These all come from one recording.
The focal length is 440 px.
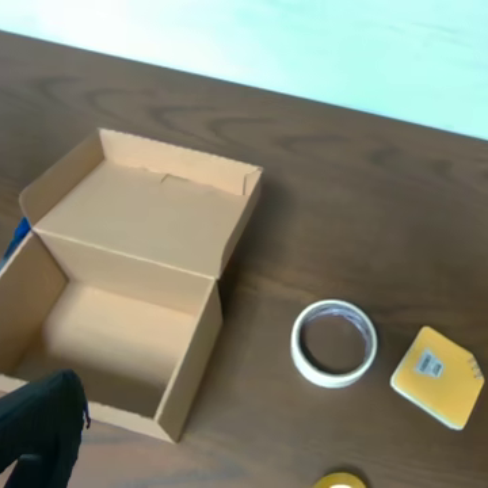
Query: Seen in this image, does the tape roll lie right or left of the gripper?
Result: Right.
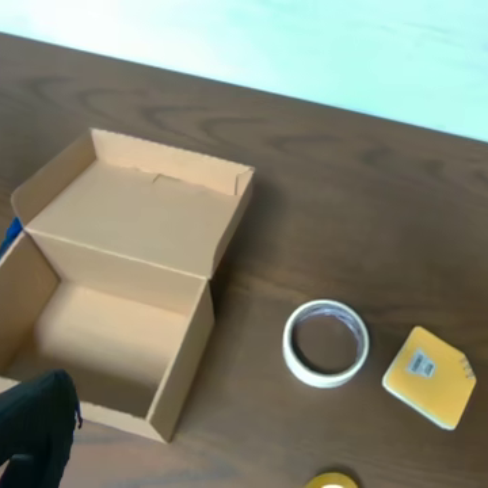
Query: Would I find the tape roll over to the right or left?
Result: Right.
